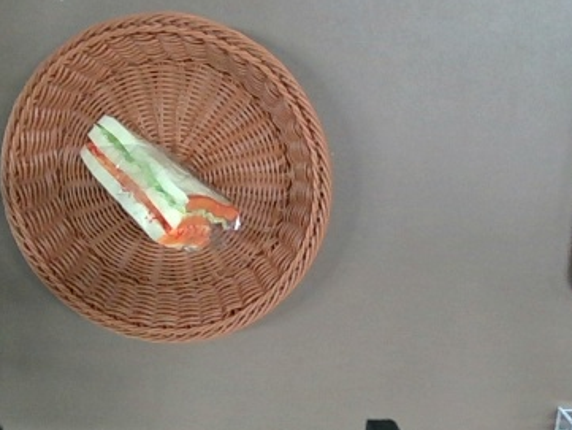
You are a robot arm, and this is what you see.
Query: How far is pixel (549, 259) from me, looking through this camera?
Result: ~613 millimetres.
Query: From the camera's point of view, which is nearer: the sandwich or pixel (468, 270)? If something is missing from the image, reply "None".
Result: The sandwich.
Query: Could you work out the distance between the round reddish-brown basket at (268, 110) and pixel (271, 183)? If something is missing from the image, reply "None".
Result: ~69 millimetres.
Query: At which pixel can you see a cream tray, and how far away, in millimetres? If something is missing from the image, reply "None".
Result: None
